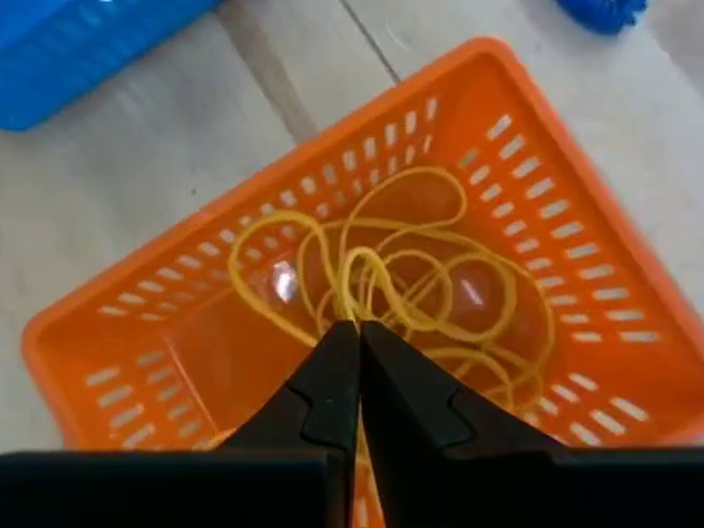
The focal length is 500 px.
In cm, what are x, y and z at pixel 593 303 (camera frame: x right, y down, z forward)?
(7.3, 1.2, 15.6)

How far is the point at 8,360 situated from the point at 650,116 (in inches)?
10.26

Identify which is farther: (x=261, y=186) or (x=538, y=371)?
(x=538, y=371)

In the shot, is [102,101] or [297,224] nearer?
[297,224]

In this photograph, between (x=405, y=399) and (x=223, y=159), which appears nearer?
(x=405, y=399)

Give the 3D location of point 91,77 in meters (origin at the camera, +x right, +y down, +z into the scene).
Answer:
(-0.097, -0.070, 0.181)

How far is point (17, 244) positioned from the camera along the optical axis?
0.624 feet

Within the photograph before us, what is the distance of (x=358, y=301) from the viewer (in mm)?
173

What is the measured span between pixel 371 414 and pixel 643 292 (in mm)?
86

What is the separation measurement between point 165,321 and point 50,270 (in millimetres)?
55

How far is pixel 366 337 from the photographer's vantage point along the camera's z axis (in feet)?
0.316

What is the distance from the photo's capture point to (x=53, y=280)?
189mm

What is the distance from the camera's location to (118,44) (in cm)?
17.1

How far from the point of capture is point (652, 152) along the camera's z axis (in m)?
0.188

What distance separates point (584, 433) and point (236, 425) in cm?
11.4

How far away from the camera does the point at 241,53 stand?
0.193 metres

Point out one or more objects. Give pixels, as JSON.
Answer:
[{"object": "thin yellow rubber band", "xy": [360, 283]}]

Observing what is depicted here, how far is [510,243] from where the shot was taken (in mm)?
178
